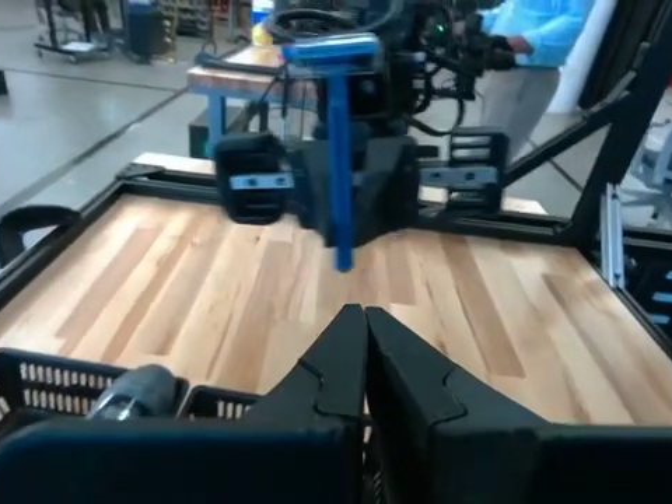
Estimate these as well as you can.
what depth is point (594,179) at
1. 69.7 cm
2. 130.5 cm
1
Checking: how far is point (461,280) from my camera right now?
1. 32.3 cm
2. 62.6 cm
2
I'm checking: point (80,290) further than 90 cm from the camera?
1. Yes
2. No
2
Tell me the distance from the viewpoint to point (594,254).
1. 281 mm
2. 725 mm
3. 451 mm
2
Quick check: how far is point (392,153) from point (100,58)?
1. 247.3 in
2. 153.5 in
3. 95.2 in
1
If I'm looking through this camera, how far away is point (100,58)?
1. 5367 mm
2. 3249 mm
1
